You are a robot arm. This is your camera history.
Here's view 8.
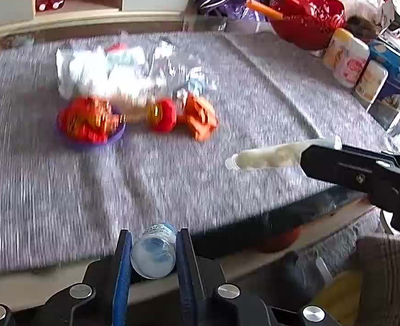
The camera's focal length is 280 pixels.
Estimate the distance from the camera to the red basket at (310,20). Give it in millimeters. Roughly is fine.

About 546 mm

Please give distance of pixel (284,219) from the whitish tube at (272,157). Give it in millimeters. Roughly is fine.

About 339 mm

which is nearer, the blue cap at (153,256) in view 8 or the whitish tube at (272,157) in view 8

The blue cap

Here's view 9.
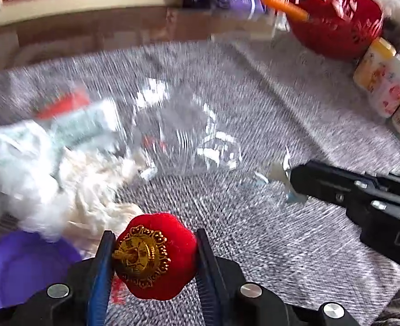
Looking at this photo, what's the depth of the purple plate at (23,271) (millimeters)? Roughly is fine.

About 151 mm

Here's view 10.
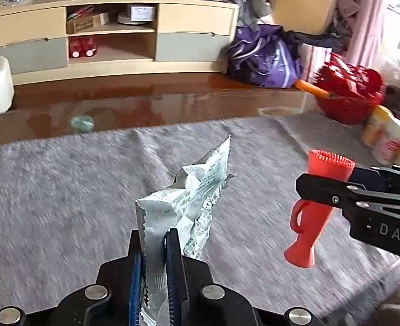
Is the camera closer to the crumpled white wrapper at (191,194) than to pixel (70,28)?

Yes

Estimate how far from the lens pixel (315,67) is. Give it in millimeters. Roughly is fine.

About 1749 mm

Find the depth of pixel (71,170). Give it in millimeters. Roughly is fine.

About 397 mm

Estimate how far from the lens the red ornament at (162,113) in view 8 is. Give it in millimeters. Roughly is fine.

About 300 mm

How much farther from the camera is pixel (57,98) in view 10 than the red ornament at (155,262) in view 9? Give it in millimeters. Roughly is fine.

1196 mm

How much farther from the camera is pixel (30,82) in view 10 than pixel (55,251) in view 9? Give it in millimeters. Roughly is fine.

1171 mm

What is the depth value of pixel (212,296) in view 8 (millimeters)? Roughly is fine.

About 79 mm

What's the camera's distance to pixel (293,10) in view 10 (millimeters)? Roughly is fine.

About 1738 mm

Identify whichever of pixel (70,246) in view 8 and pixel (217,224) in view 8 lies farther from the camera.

Pixel (217,224) in view 8

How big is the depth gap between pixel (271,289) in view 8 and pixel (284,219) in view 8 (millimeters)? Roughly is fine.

About 106 mm

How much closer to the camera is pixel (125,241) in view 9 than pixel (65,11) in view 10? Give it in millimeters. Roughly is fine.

1093 mm

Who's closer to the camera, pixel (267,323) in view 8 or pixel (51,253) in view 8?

Pixel (267,323) in view 8

